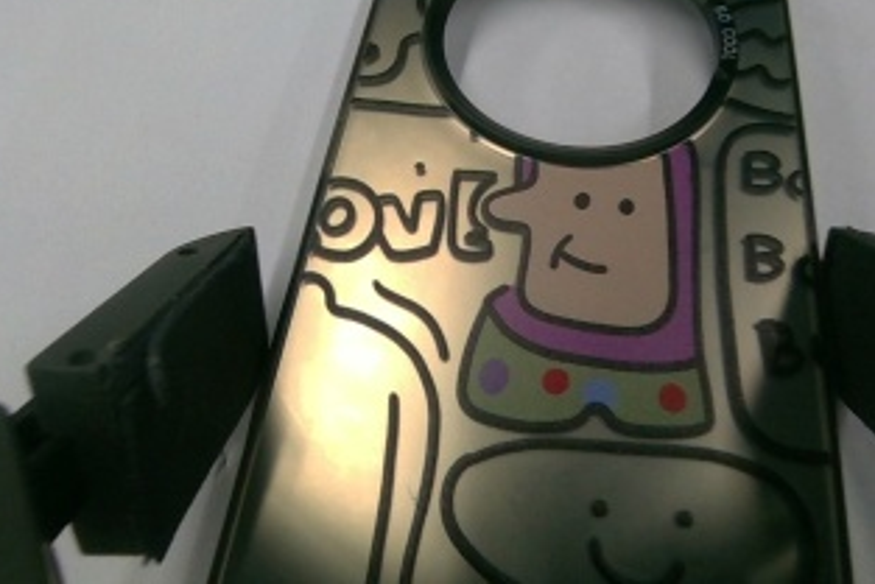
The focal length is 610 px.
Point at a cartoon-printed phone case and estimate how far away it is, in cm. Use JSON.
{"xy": [543, 417], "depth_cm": 8.2}
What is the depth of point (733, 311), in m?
0.088
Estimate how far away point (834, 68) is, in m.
0.122
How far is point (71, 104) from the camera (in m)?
0.122
